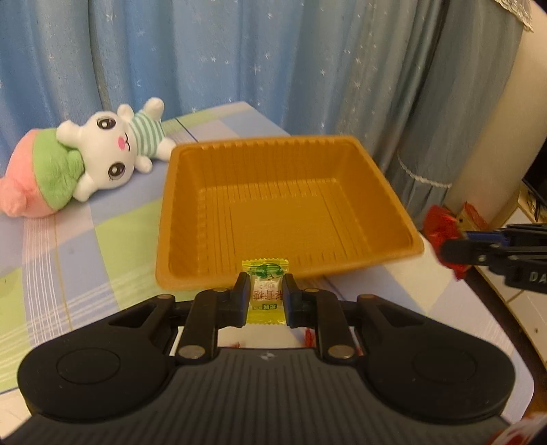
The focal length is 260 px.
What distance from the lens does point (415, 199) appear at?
117.5 cm

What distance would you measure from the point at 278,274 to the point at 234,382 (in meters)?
0.095

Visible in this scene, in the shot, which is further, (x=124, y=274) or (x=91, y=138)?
(x=91, y=138)

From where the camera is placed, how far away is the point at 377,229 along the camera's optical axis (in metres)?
0.308

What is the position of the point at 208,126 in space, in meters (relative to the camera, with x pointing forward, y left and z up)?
(0.494, 0.121, 0.187)

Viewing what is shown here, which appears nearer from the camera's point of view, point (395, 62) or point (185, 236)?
point (185, 236)

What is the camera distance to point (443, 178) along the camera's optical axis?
106.6 cm

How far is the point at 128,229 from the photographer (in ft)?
1.023

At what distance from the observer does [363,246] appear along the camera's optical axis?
1.046 feet

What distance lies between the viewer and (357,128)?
1.121m

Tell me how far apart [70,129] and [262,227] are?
320mm

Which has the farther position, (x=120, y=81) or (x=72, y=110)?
(x=120, y=81)

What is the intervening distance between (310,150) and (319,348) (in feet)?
1.086

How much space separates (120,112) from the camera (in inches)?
13.16

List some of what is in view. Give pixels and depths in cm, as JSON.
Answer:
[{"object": "checked pastel cloth", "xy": [103, 240], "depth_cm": 29.6}]

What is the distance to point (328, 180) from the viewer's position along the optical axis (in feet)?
1.296

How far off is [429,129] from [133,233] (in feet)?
3.880

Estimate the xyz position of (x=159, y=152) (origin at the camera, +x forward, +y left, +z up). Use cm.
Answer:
(39.4, 18.1, 10.9)
